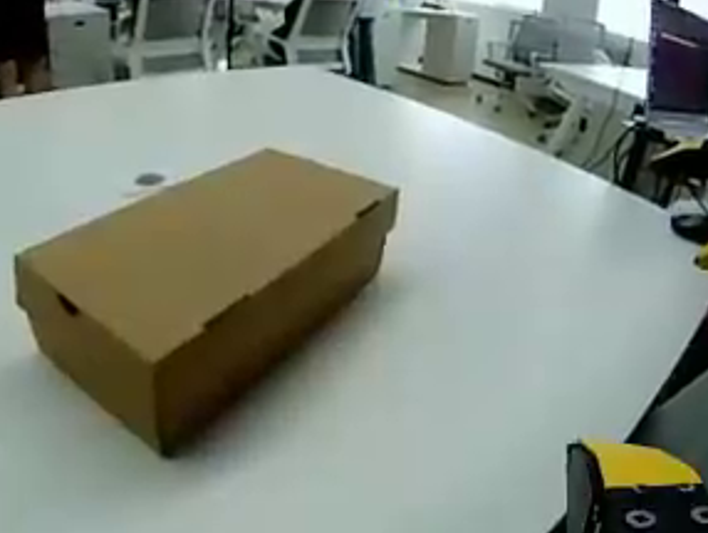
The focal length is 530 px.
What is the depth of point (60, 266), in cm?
33.2
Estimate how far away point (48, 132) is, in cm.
84.6
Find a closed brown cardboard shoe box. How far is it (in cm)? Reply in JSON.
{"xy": [206, 278], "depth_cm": 33.3}
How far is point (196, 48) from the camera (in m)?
2.840
